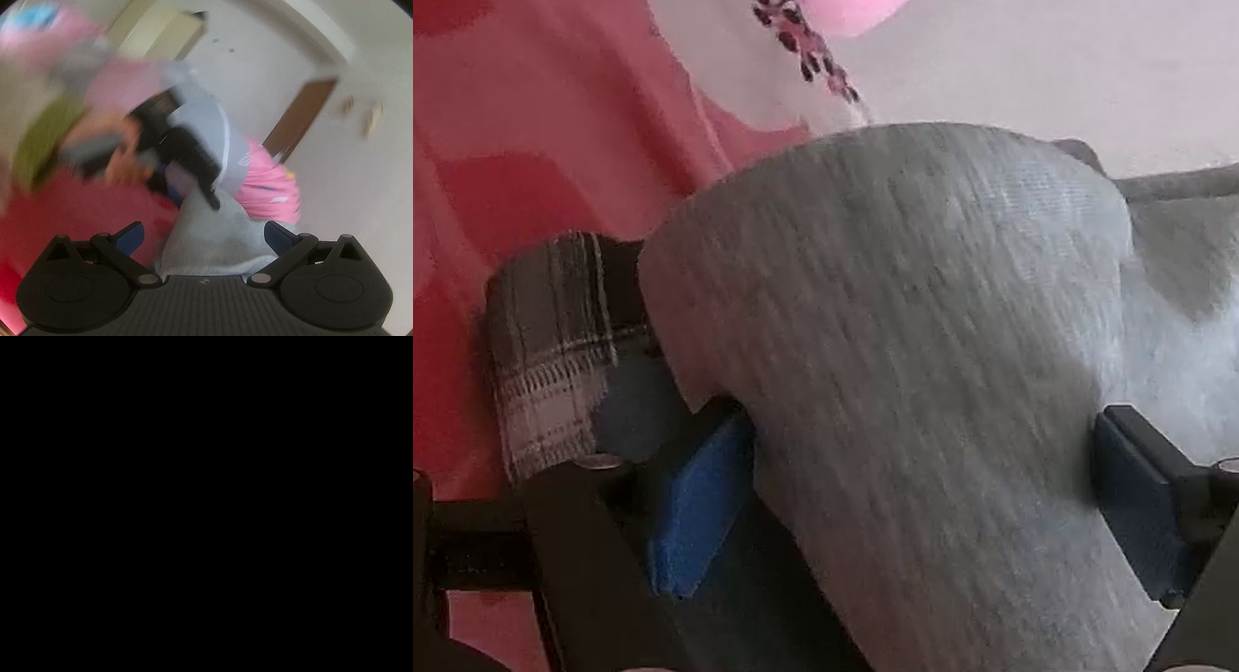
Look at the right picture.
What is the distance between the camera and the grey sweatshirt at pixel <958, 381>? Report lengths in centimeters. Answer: around 13.4 centimeters
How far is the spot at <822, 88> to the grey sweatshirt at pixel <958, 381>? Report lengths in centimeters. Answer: around 28.7 centimeters
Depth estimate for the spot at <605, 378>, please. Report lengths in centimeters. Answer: around 19.8 centimeters
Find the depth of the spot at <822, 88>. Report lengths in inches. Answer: around 15.6 inches
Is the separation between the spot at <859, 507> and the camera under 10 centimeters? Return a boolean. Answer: false
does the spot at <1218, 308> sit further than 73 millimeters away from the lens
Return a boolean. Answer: true
